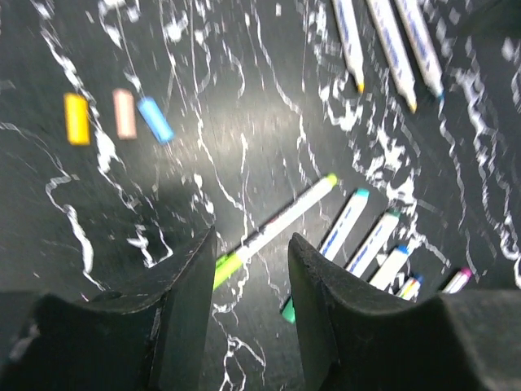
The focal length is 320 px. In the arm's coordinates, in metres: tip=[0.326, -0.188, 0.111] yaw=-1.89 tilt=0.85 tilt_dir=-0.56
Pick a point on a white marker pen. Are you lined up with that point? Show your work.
White marker pen: pixel (387, 223)
Where the gripper would land if lowered vertically: (219, 215)
Error right in the picture ≈ 0.142 m
Error up in the picture ≈ -0.009 m
Picture right, in the arm's axes = (cos(yaw), sin(yaw)) = (cos(-1.89), sin(-1.89)) = (-0.314, -0.949)
Picture up, in the arm's axes = (-sin(yaw), cos(yaw)) = (0.949, -0.314)
Move = error right × picture right + error up × picture up = 0.142 × (-0.314, -0.949) + (-0.009) × (0.949, -0.314) = (-0.053, -0.132) m
New position = tip + move = (0.326, -0.188) + (-0.053, -0.132) = (0.273, -0.320) m
Length of the move = √((-0.053)² + (-0.132)²) = 0.142 m
Lined up (within 0.02 m)? 0.142 ≥ 0.02, so no
